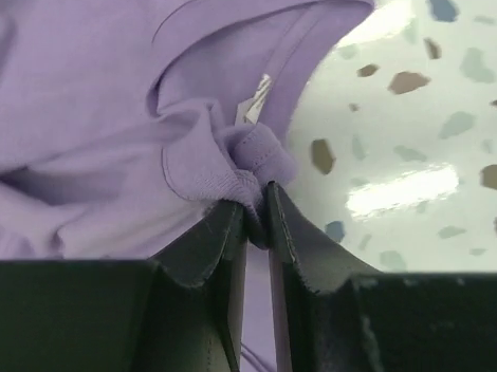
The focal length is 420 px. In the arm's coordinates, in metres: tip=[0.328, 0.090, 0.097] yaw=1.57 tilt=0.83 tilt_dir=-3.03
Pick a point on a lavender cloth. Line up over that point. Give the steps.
Lavender cloth: at (99, 20)
Going straight down, the gripper lands at: (268, 176)
Gap right in the picture ~ -0.100 m
Gap up in the picture ~ 0.082 m
Picture right, in the arm's axes = (cos(yaw), sin(yaw)) = (cos(1.57), sin(1.57)) = (0.001, 1.000)
Picture up, in the arm's axes = (-sin(yaw), cos(yaw)) = (-1.000, 0.001)
Move = gap right * picture right + gap up * picture up = -0.100 * (0.001, 1.000) + 0.082 * (-1.000, 0.001) = (-0.082, -0.100) m
New position = tip + move = (0.328, 0.090) + (-0.082, -0.100) = (0.246, -0.010) m
Distance to move = sqrt((-0.082)**2 + (-0.100)**2) = 0.129 m
Lined up already (within 0.02 m)? 0.129 >= 0.02, so no
